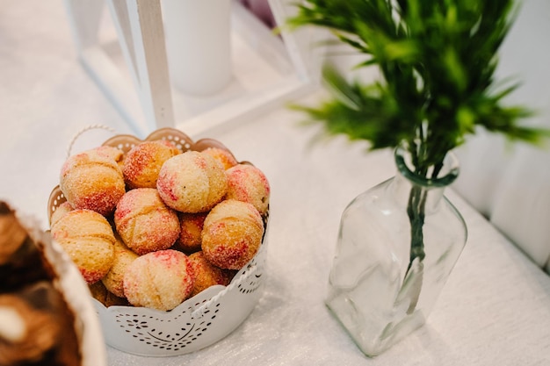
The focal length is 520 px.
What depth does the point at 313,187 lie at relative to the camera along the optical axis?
2.75 ft

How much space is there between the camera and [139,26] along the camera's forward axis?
0.68 meters

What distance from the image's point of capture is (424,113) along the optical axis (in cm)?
35

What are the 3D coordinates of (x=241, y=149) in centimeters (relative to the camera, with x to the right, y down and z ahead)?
(-6, -6, 88)

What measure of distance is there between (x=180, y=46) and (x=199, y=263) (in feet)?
1.54

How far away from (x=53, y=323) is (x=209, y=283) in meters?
0.25

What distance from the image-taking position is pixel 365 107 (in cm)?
35

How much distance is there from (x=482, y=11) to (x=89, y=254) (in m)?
0.41

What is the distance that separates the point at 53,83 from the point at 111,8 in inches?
13.4

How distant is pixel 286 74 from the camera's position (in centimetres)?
103

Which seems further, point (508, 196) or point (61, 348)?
point (508, 196)

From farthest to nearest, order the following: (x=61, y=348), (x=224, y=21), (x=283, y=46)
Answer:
1. (x=283, y=46)
2. (x=224, y=21)
3. (x=61, y=348)

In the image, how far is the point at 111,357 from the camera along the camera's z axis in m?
0.62

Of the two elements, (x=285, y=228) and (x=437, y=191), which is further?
(x=285, y=228)

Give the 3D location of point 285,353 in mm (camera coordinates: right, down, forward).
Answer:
(12, 211, 640)

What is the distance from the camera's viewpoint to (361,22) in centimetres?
36

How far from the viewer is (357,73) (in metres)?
0.93

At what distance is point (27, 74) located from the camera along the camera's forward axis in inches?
39.1

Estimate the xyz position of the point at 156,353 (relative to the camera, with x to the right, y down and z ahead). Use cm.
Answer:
(-14, 20, 62)

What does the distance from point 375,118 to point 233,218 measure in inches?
9.7

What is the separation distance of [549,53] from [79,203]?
57 cm

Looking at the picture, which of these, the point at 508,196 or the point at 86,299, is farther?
the point at 508,196

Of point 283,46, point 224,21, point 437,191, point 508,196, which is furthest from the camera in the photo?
point 283,46
